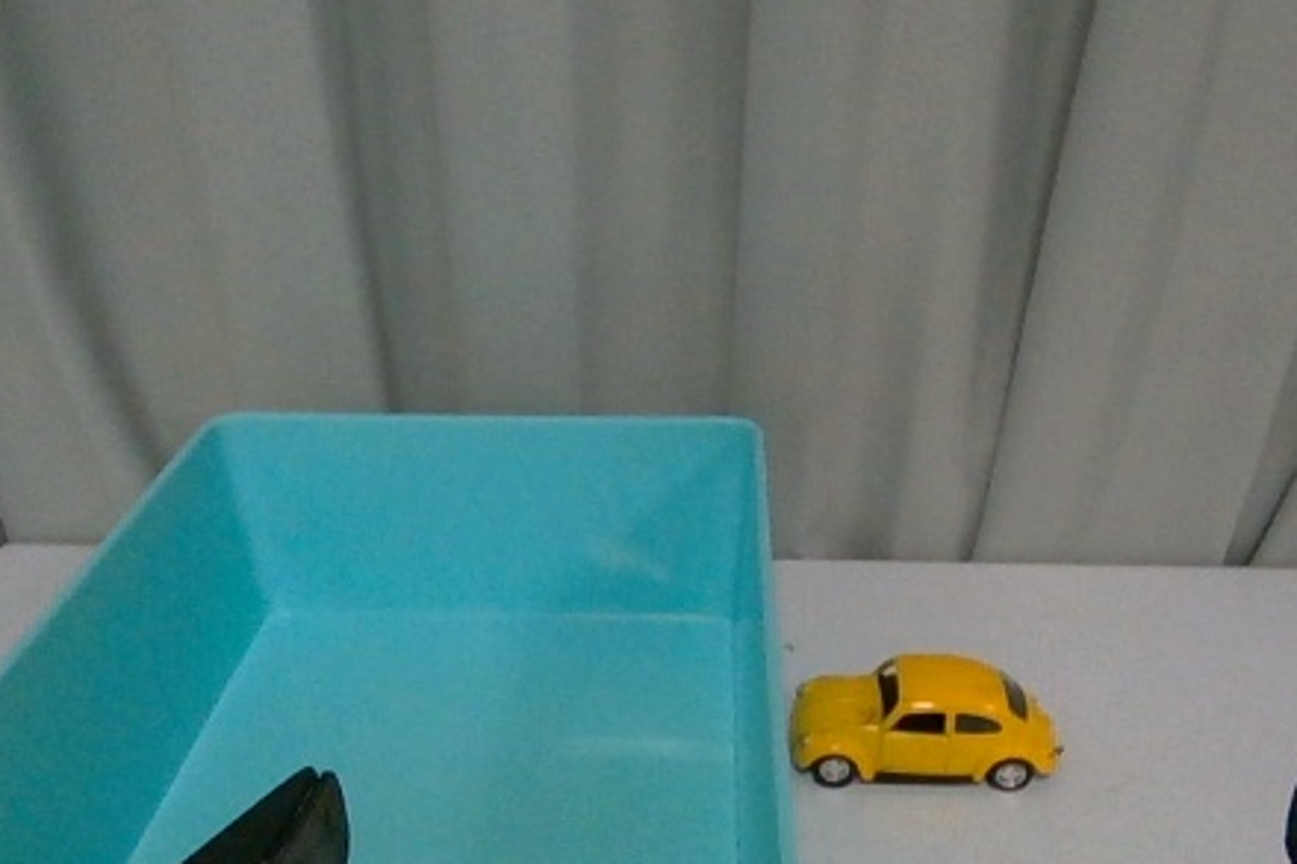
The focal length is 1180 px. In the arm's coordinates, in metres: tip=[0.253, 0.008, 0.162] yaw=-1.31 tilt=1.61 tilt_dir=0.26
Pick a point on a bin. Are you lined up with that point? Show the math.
Bin: pixel (487, 809)
Going straight down, the gripper lands: below the image
Error right in the image ~ -0.081 m
Error up in the image ~ 0.269 m
Image right, in the arm's axes = (cos(yaw), sin(yaw)) = (cos(-1.31), sin(-1.31)) = (0.258, -0.966)
Image up, in the arm's axes = (-sin(yaw), cos(yaw)) = (0.966, 0.258)
Move = error right * image right + error up * image up = -0.081 * (0.258, -0.966) + 0.269 * (0.966, 0.258) = (0.239, 0.148) m
New position = tip + move = (0.253, 0.008) + (0.239, 0.148) = (0.492, 0.156) m
Length of the move = sqrt(0.239**2 + 0.148**2) = 0.281 m
Lined up (within 0.02 m)? 0.281 >= 0.02, so no
